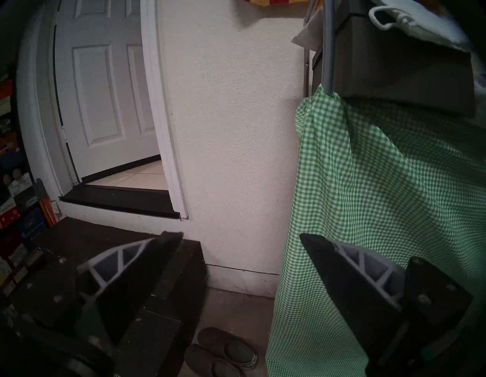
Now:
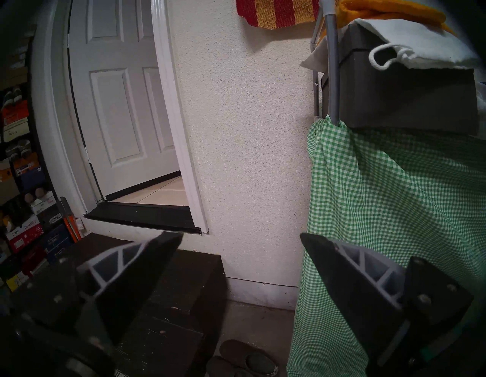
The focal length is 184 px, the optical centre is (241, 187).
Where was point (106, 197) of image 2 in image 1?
[81, 179]
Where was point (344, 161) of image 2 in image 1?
[335, 136]
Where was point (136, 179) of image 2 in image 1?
[113, 161]
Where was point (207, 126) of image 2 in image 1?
[190, 103]
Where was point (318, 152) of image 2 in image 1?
[308, 125]
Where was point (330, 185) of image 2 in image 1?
[320, 162]
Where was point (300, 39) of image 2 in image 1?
[293, 18]
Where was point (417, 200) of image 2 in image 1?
[409, 183]
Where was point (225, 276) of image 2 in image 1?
[205, 262]
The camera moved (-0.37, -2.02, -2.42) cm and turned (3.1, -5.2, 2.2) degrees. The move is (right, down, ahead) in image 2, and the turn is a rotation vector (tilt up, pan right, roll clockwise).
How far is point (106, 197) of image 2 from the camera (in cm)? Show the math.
In image 1: (81, 179)
Lens distortion: too large to triangulate
Depth: about 111.4 cm
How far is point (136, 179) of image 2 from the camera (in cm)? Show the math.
In image 1: (113, 161)
Lens distortion: too large to triangulate
Depth: about 123.5 cm
